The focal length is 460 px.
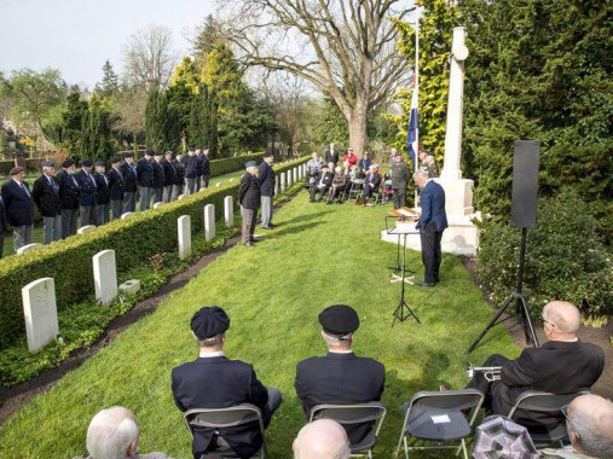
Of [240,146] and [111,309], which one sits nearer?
[111,309]

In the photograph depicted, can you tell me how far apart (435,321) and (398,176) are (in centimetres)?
959

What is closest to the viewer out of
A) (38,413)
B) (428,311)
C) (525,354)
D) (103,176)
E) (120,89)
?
(525,354)

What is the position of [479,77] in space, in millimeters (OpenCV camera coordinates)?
(4351, -3825, 11720)

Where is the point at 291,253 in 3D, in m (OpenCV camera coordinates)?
(-0.35, 0.56, 11.08)

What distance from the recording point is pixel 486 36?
412 inches

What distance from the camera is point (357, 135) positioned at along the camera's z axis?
89.1 ft

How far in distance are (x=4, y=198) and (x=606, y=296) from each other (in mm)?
11136

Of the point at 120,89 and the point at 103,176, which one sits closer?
the point at 103,176

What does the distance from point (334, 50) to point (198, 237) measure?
18121mm

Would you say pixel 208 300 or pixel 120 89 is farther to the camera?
pixel 120 89

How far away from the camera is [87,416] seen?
4738mm

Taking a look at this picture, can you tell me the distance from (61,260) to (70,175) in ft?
16.3

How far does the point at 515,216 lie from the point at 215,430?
4600 mm

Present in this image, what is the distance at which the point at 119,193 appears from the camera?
14056 millimetres

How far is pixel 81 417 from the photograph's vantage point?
15.5ft

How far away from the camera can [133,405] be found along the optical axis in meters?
4.90

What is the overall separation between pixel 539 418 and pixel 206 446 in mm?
2570

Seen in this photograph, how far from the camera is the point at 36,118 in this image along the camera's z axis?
5991 centimetres

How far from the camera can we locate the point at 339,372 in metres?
3.36

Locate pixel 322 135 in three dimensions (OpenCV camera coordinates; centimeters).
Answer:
(153, -924, 4578)

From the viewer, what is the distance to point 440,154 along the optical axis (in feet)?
61.7

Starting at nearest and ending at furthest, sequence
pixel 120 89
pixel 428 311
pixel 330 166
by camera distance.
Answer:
pixel 428 311 → pixel 330 166 → pixel 120 89
